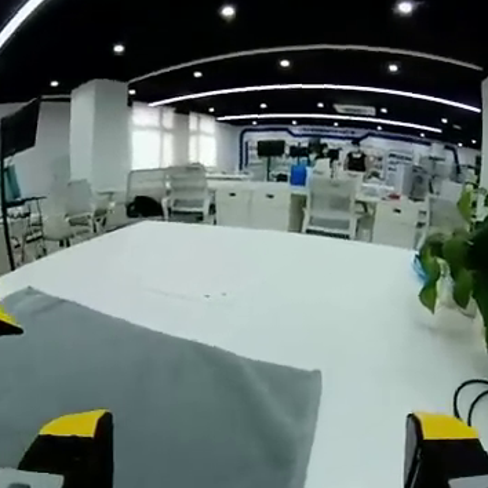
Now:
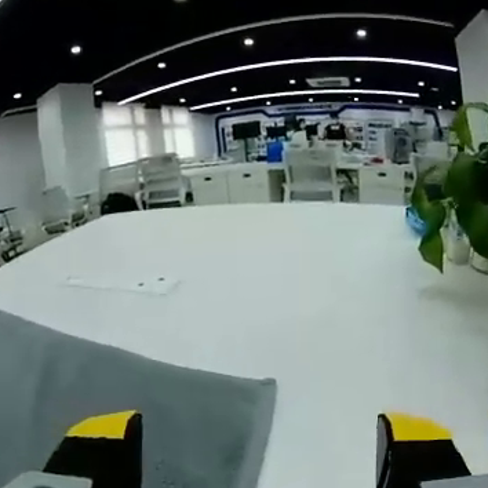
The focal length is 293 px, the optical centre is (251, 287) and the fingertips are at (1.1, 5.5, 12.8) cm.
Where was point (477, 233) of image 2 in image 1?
[460, 289]
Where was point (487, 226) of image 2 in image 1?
[467, 286]
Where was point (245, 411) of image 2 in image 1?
[301, 391]
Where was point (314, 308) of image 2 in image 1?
[341, 329]
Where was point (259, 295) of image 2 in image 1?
[302, 315]
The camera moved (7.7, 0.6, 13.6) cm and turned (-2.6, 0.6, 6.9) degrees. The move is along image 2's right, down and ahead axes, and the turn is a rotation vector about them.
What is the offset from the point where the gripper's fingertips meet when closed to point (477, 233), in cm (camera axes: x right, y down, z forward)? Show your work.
In image 1: (460, 289)
Lens distortion: too large to triangulate
Estimated depth ≈ 22.4 cm
Right of the camera ≈ 22.6 cm
Down from the camera ≈ -5.4 cm
From the fingertips = (right, down, depth) − fingertips = (22.6, -5.4, 22.4) − (1.1, 5.5, 12.8) = (21.5, -10.9, 9.6) cm
Between the fingers? no
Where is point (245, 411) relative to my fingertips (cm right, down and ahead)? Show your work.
In image 1: (301, 391)
Lens distortion: too large to triangulate
Estimated depth ≈ 21.3 cm
Right of the camera ≈ -0.5 cm
Down from the camera ≈ 9.7 cm
From the fingertips = (right, down, depth) − fingertips = (-0.5, 9.7, 21.3) − (1.1, 5.5, 12.8) = (-1.6, 4.2, 8.5) cm
Between the fingers? no
